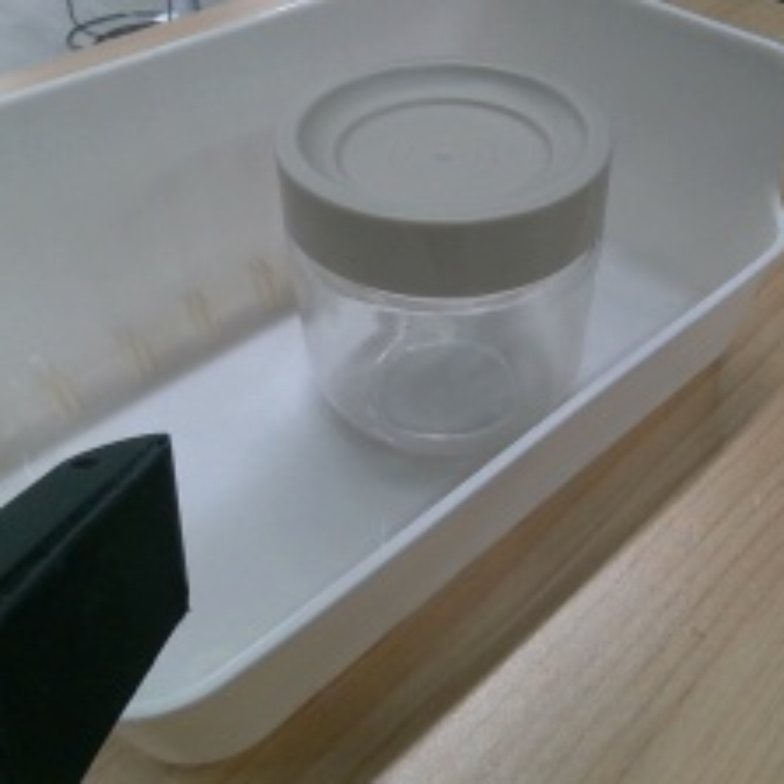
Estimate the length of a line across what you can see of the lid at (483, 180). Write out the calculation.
Physical size ≈ 6.9 cm
Opposite edges: (281, 180), (603, 180)
Size in pixels = 603 - 281 = 322 px
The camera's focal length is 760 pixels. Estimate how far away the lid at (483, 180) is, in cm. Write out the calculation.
Distance = focal length × physical size / size in pixels = 760 × 6.9 / 322 = 16.3 cm
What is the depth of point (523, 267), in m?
0.163
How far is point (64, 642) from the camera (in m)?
0.070
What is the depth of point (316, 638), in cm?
14.7
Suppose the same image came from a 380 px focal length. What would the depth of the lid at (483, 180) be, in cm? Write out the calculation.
Distance = focal length × physical size / size in pixels = 380 × 6.9 / 322 = 8.1 cm
